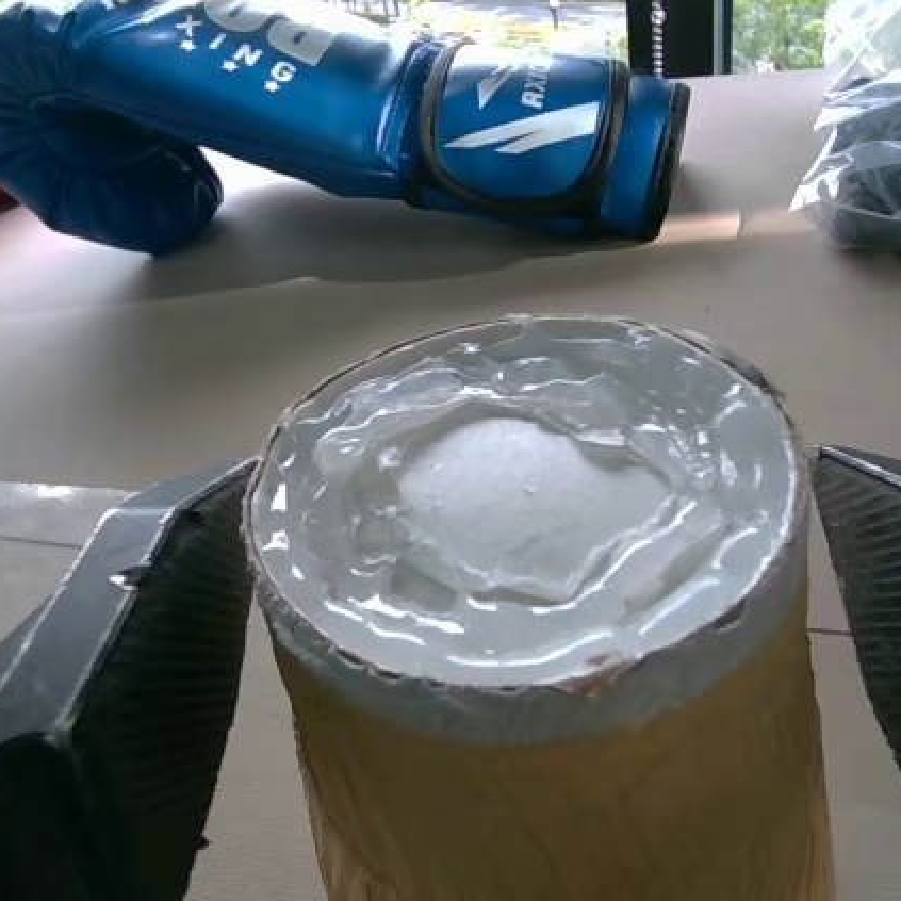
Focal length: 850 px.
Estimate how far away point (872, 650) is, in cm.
8.5
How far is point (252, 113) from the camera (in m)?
0.284
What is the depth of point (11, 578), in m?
0.198
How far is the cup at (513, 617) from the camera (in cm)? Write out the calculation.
True span: about 4.8 cm
Edge pixels: (269, 632), (809, 599)
Span in the image = sqrt((809 - 269)^2 + (632 - 599)^2) = 541 px
Depth = focal length * true span / span in the image = 850 * 4.8 / 541 = 7.5 cm
